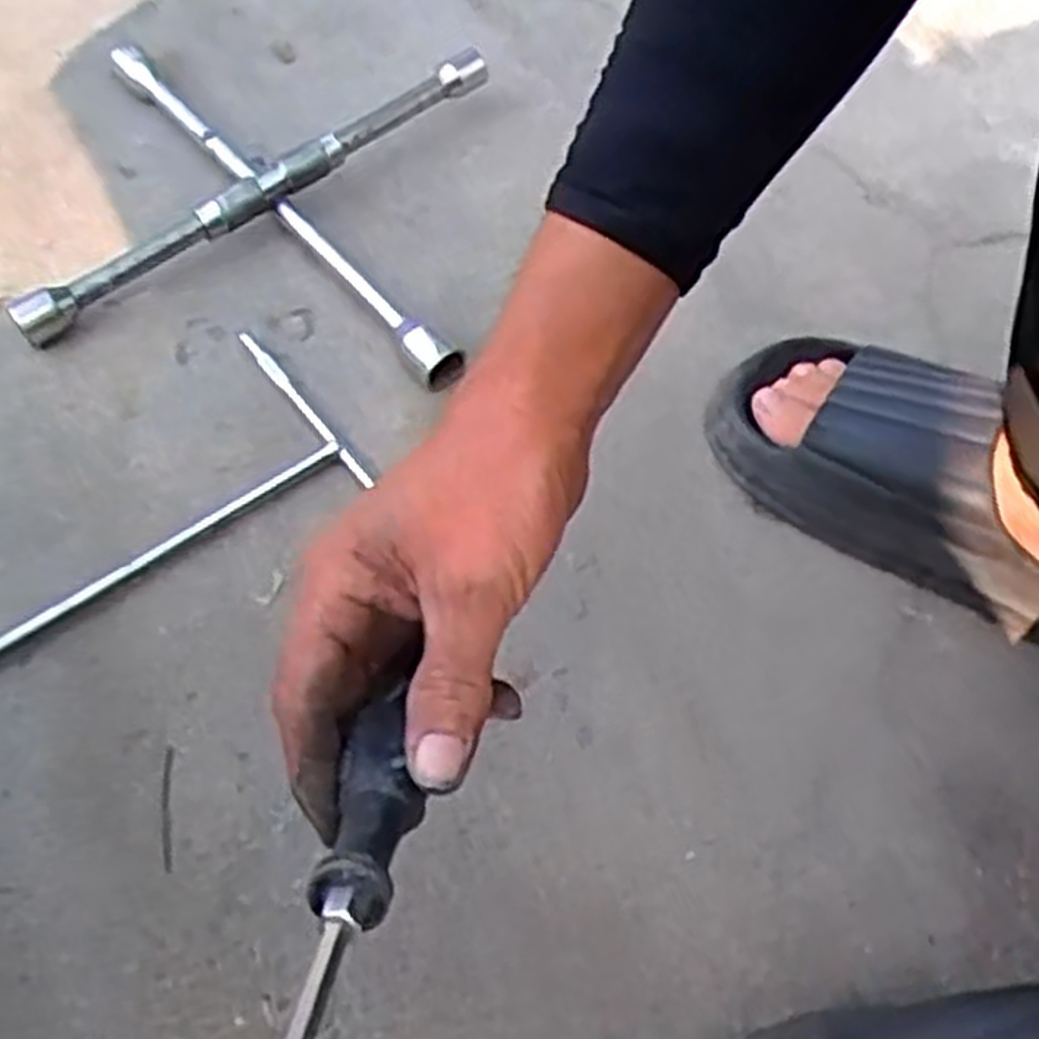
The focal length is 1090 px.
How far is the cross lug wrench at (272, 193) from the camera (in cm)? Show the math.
Edges: (34, 347), (454, 350)
Actual size across the view ≈ 26.4 cm
Size in the image = sqrt((454 - 34)^2 + (350 - 347)^2) = 420 px
Distance = focal length * actual size / size in the image = 1090 * 26.4 / 420 = 68.5 cm
